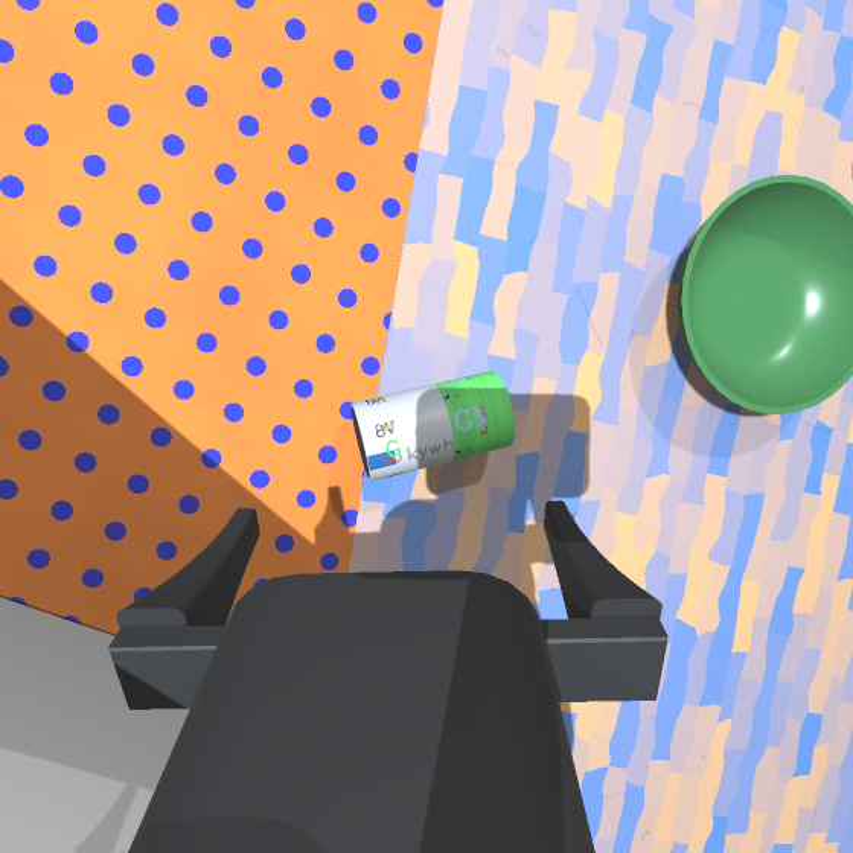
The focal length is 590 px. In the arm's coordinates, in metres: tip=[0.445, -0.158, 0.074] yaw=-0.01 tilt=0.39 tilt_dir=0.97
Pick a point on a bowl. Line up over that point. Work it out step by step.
Bowl: at (773, 294)
Where the gripper would land: (370, 471)
Error right in the picture ≈ 0.202 m
Error up in the picture ≈ 0.069 m
Picture right, in the arm's axes = (cos(yaw), sin(yaw)) = (cos(-0.01), sin(-0.01)) = (1.000, -0.010)
Picture up, in the arm's axes = (-sin(yaw), cos(yaw)) = (0.010, 1.000)
Move = error right * picture right + error up * picture up = 0.202 * (1.000, -0.010) + 0.069 * (0.010, 1.000) = (0.203, 0.067) m
Goal = tip + move = (0.445, -0.158) + (0.203, 0.067) = (0.648, -0.091) m
Length of the move = sqrt(0.203^2 + 0.067^2) = 0.214 m
Lined up already (within 0.02 m)? 0.214 >= 0.02, so no
